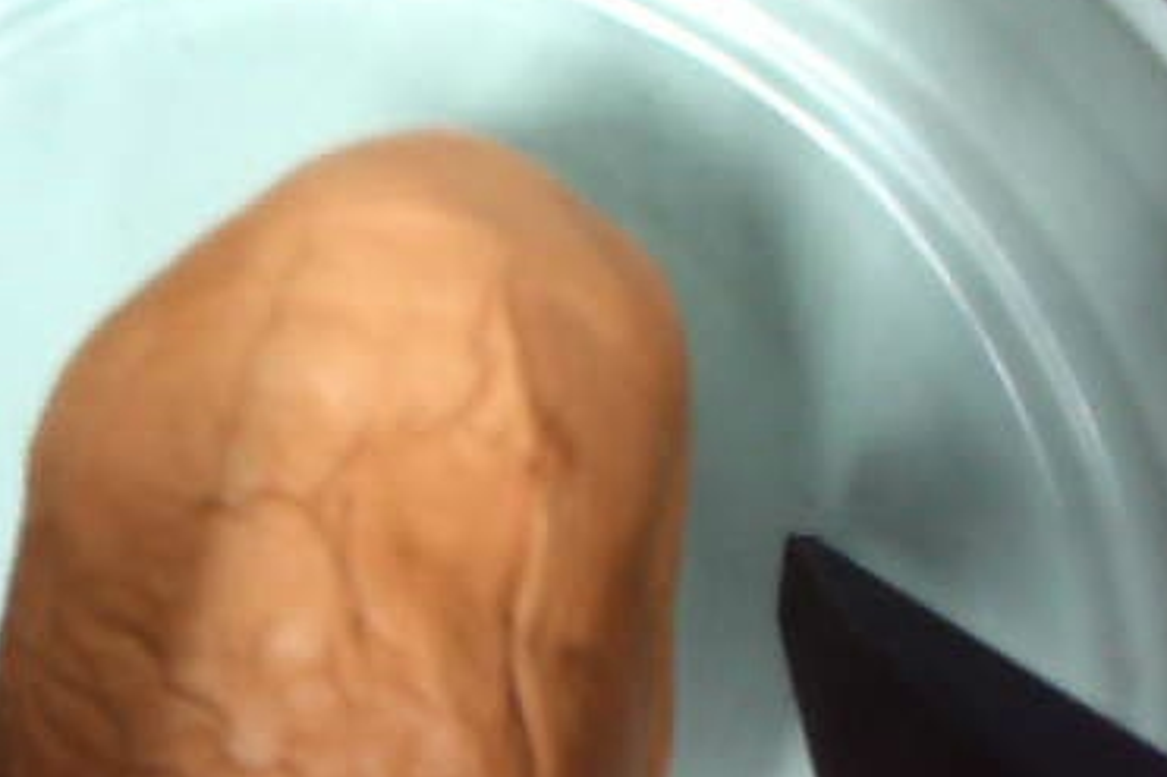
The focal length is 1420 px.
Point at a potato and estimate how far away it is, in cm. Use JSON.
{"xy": [335, 687], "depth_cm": 9.2}
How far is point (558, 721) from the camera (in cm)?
9.2
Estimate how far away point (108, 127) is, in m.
0.159
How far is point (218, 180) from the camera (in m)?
0.156
